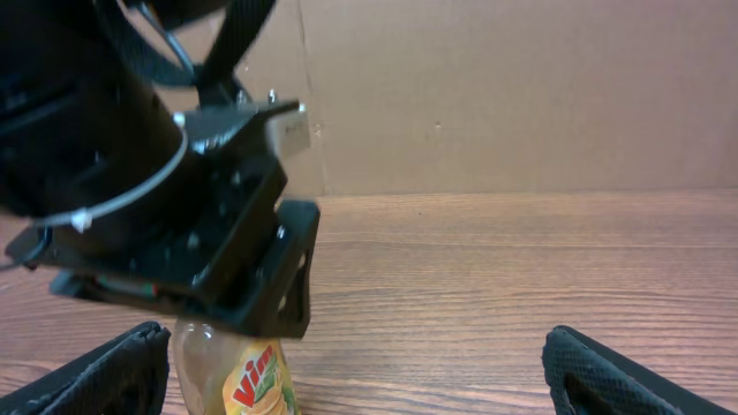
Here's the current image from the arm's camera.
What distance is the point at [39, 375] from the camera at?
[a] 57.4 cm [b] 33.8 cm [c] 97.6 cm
b
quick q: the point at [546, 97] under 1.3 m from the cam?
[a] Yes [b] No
a
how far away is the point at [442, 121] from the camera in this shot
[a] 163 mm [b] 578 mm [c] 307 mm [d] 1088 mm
b
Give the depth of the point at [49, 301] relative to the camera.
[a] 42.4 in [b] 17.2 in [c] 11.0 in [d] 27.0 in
b
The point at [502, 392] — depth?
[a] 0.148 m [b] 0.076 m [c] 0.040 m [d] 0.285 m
d
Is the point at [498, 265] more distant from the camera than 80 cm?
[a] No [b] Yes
a
